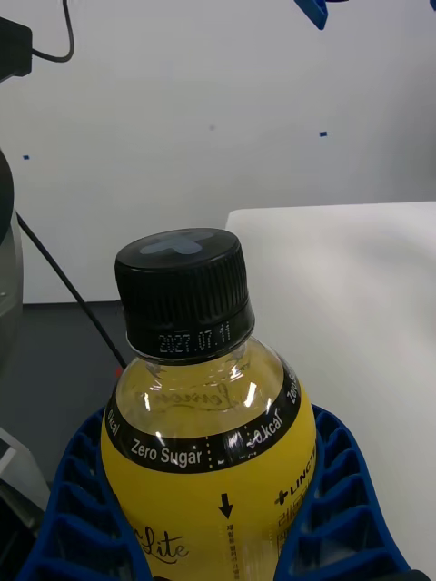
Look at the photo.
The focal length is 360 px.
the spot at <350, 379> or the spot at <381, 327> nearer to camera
spot at <350, 379>
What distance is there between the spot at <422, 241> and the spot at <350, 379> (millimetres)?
431
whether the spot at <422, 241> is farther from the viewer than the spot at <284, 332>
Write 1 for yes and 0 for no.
1
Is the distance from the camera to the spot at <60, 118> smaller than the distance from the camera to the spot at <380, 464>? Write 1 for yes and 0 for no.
0
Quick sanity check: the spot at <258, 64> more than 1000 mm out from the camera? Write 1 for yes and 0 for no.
1
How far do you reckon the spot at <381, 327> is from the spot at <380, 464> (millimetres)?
193
